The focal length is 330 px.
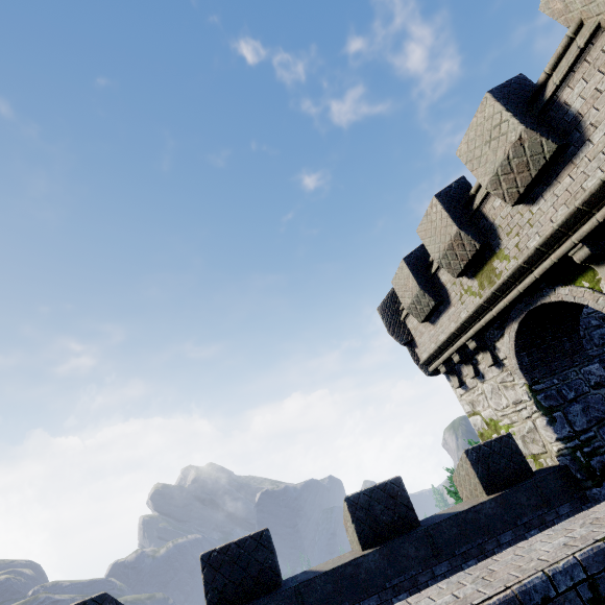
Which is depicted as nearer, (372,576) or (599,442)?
(372,576)

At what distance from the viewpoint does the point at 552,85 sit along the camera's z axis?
216 inches

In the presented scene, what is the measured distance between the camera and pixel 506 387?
8.88 meters

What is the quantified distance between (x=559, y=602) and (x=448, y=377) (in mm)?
8823

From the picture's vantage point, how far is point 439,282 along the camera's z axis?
983 cm

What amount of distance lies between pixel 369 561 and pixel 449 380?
672 centimetres

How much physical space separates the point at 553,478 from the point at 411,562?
12.2 feet

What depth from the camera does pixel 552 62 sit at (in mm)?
5477

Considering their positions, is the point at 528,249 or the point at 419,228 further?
the point at 419,228

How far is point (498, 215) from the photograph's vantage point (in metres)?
7.25

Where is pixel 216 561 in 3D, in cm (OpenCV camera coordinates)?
(-162, 492, 642)

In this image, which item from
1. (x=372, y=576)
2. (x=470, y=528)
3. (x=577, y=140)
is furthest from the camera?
(x=470, y=528)

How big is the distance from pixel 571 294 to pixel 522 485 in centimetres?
418

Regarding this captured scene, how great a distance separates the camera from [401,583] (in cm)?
617

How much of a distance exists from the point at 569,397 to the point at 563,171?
17.9ft

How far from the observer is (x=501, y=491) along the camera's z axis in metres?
7.18

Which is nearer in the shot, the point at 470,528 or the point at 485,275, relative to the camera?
the point at 470,528

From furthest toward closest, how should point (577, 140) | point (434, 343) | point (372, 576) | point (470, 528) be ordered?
1. point (434, 343)
2. point (470, 528)
3. point (372, 576)
4. point (577, 140)

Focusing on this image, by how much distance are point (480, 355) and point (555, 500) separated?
12.2 ft

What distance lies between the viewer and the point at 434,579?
6.22 meters

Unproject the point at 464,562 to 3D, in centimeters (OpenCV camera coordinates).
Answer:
(313, 499, 637)

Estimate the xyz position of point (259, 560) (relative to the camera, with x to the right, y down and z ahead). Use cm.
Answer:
(-82, 494, 646)

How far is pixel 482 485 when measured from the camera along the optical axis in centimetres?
733
